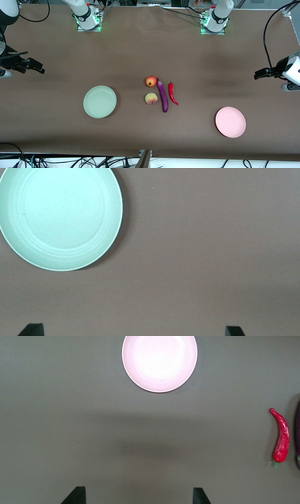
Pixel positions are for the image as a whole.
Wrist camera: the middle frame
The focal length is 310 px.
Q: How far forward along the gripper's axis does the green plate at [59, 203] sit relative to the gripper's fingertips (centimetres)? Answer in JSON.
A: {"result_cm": 39.5}
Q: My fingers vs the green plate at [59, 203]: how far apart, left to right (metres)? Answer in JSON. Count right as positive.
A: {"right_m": -0.162}
